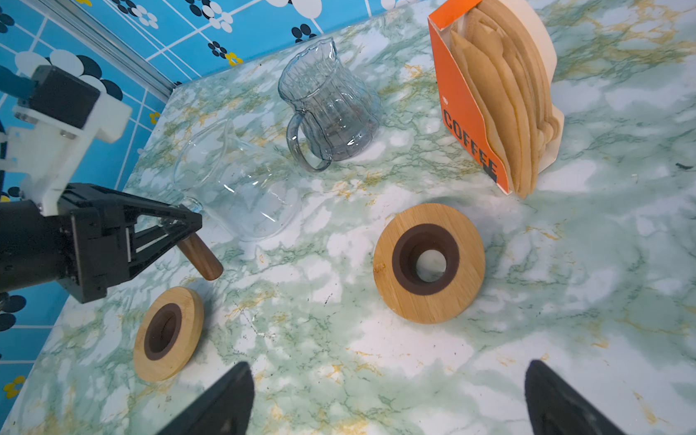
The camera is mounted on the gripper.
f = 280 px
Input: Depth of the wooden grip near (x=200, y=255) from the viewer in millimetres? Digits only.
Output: 329
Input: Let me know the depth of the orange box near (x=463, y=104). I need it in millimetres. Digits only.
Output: 220
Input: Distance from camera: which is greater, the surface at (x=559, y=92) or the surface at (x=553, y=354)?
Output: surface at (x=559, y=92)
